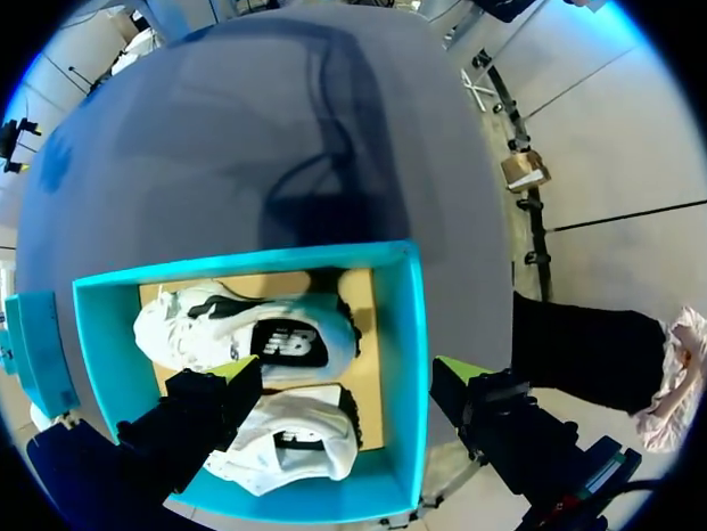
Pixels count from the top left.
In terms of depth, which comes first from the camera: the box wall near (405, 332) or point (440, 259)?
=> The box wall near (405, 332)
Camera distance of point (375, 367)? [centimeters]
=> Approximately 29.8 cm
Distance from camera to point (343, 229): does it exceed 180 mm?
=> Yes
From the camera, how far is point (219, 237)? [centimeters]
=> Approximately 28.9 cm
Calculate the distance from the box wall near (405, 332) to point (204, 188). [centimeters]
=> Approximately 32.3 cm
